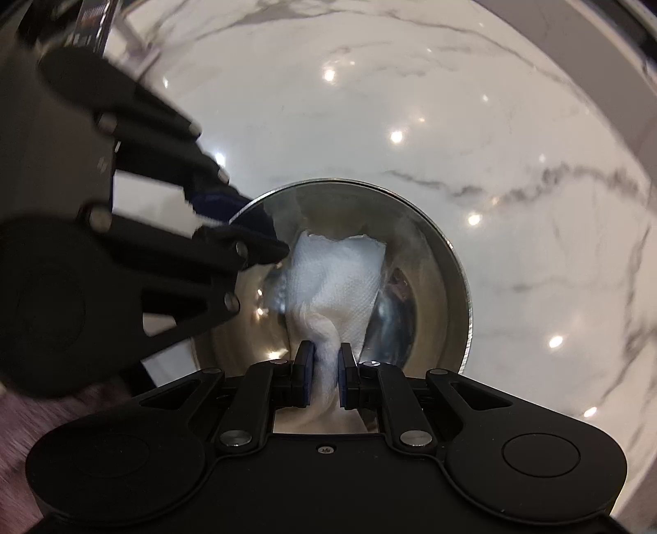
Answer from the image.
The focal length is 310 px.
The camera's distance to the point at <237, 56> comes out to 252 millimeters.
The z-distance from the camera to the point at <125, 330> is 66 millimeters.
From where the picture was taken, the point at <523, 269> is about 215 millimeters away.
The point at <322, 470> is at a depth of 48 millimeters.
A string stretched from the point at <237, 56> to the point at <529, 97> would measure 325 millimeters.
